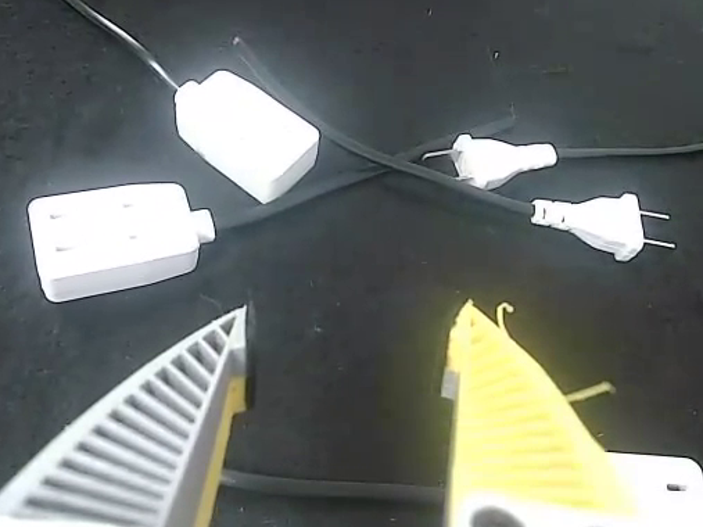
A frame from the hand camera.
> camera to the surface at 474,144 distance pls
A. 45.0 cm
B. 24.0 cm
B. 24.0 cm
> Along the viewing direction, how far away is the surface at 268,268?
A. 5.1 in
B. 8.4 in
B. 8.4 in
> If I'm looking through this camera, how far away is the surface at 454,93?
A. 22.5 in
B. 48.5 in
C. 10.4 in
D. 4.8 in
C. 10.4 in
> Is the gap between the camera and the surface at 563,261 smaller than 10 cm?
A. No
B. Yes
A. No
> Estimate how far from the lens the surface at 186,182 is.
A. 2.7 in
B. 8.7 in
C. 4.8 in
B. 8.7 in
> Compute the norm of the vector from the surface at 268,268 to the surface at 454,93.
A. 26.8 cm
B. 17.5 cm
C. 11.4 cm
C. 11.4 cm
